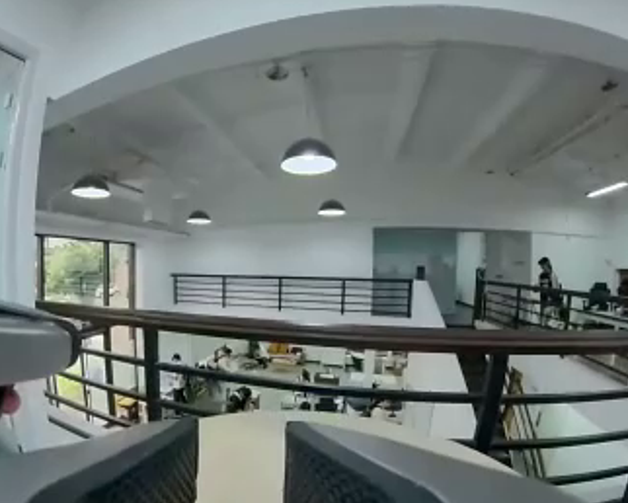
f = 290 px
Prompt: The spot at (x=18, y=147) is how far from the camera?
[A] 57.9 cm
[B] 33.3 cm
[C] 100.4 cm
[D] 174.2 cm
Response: [C]

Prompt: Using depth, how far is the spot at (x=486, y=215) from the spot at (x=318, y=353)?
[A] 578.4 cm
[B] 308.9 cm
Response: [A]

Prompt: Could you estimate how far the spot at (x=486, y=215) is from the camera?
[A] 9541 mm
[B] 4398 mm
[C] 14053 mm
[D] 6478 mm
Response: [D]

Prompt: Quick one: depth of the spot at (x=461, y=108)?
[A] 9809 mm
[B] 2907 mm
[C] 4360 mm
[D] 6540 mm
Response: [C]

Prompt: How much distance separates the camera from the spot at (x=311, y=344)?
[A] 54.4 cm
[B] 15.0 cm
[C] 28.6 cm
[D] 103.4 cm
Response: [D]

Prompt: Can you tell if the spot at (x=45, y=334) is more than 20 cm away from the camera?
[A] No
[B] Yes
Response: [A]

